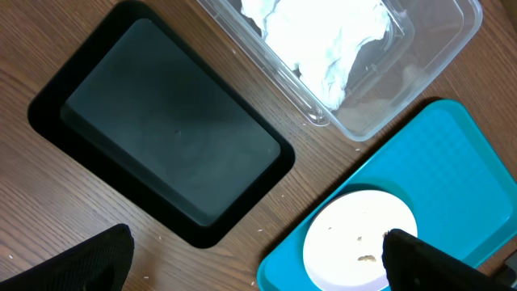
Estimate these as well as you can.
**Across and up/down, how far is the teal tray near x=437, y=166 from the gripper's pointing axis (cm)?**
right by 28.3 centimetres, down by 13.9 centimetres

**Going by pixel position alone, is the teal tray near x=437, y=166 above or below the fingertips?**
above

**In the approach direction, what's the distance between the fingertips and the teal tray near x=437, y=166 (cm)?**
approximately 28.9 centimetres

